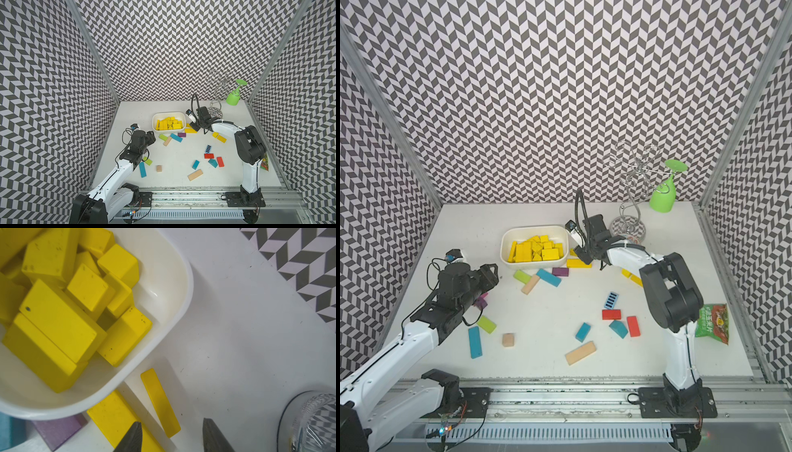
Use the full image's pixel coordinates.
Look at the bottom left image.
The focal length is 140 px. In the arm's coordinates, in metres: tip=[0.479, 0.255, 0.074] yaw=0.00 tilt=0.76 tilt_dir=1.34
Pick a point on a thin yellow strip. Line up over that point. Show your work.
Thin yellow strip: pixel (159, 401)
Going straight down, the gripper lands at: (158, 415)
Gap right in the image ≈ 0.001 m
Gap up in the image ≈ 0.012 m
Image right, in the arm's axes = (cos(yaw), sin(yaw)) = (cos(0.00), sin(0.00)) = (1.000, 0.000)
Image up, in the arm's axes = (-sin(yaw), cos(yaw)) = (0.000, 1.000)
Move = gap right × image right + gap up × image up = 0.001 × (1.000, 0.000) + 0.012 × (0.000, 1.000) = (0.001, 0.012) m
Target = tip + move = (0.479, 0.255) + (0.001, 0.012) = (0.480, 0.267) m
Distance to move = √(0.001² + 0.012²) = 0.012 m
Lined up to begin with (within 0.02 m)? 0.012 < 0.02, so yes
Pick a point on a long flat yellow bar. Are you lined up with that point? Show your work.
Long flat yellow bar: pixel (114, 416)
Going straight down, the gripper lands at: (158, 415)
Gap right in the image ≈ -0.042 m
Gap up in the image ≈ -0.001 m
Image right, in the arm's axes = (cos(yaw), sin(yaw)) = (cos(0.00), sin(0.00)) = (1.000, 0.000)
Image up, in the arm's axes = (-sin(yaw), cos(yaw)) = (0.000, 1.000)
Move = gap right × image right + gap up × image up = -0.042 × (1.000, 0.000) + (-0.001) × (0.000, 1.000) = (-0.042, -0.001) m
Target = tip + move = (0.479, 0.255) + (-0.042, -0.001) = (0.437, 0.254) m
Distance to move = √((-0.042)² + (-0.001)²) = 0.042 m
Lined up (within 0.02 m)? 0.042 ≥ 0.02, so no
